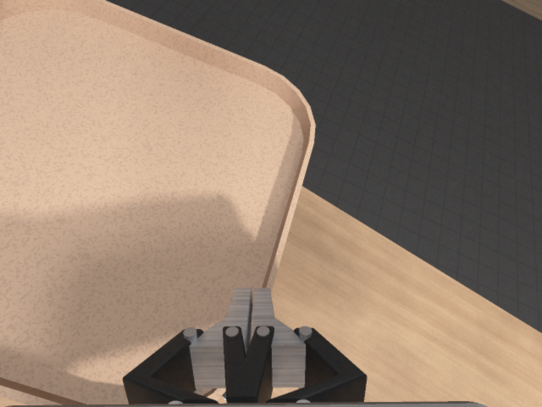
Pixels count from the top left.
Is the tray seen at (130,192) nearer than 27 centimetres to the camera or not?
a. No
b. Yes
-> b
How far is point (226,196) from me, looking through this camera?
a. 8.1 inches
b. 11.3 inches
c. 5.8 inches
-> a
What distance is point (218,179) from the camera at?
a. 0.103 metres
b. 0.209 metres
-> b
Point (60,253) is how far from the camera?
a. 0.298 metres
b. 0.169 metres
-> b
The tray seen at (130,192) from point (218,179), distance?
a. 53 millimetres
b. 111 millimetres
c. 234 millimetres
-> a
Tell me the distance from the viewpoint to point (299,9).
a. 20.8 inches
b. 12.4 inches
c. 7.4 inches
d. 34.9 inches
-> b
